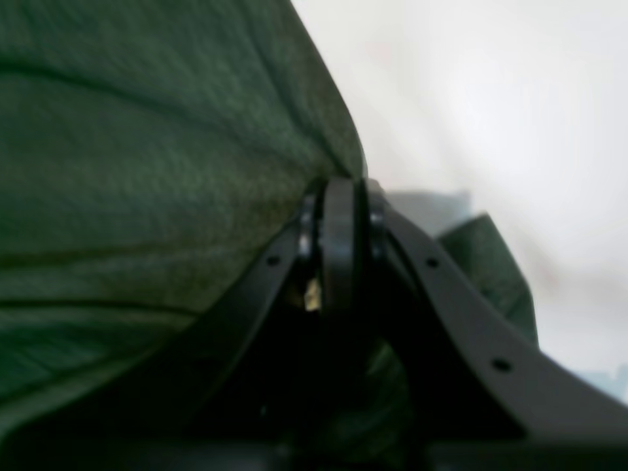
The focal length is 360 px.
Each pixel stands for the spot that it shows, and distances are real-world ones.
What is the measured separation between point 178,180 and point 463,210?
3.81 inches

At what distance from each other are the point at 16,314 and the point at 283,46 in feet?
0.44

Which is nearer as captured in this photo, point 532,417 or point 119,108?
point 532,417

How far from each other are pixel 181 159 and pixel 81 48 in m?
0.04

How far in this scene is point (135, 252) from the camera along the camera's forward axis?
13.1cm

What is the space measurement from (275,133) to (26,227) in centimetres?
9.3

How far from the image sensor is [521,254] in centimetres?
12.1

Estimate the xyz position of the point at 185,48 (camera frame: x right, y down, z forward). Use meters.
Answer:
(-0.039, -0.057, 0.114)

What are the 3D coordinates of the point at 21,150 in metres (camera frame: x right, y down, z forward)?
(-0.096, -0.028, 0.128)

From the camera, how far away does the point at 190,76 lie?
0.12 meters

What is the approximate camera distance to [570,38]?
103 mm

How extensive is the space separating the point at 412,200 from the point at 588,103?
0.06m

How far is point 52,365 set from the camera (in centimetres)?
14.2

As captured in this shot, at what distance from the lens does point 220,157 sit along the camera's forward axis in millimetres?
120

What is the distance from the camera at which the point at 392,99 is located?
11.5cm

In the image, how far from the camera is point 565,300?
0.404 feet

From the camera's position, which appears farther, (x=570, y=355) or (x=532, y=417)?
(x=570, y=355)

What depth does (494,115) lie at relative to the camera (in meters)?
0.11

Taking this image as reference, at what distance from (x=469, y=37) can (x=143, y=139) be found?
109 millimetres

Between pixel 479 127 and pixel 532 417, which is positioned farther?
pixel 479 127

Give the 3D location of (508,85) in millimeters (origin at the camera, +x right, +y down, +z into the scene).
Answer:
(62, -48, 109)
